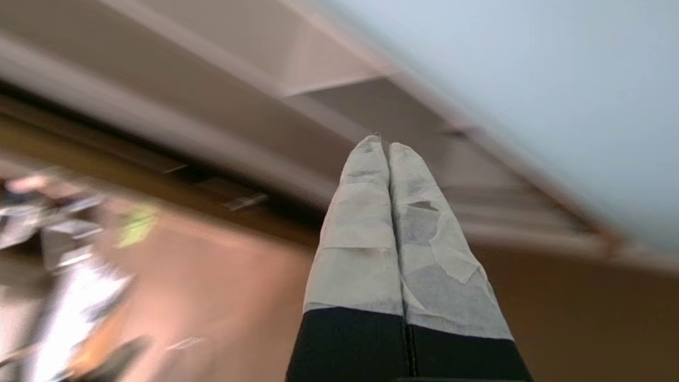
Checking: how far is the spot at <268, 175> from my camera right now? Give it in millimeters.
I'd say 817 mm.
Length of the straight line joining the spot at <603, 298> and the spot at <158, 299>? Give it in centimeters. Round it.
They're about 191 cm apart.
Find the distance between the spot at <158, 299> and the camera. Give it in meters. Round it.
I'd estimate 2.15 m.
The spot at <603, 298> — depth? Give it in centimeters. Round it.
Close to 77 cm.
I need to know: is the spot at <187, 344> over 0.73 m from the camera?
yes
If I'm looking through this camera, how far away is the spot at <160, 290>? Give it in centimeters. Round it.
216 cm or so.
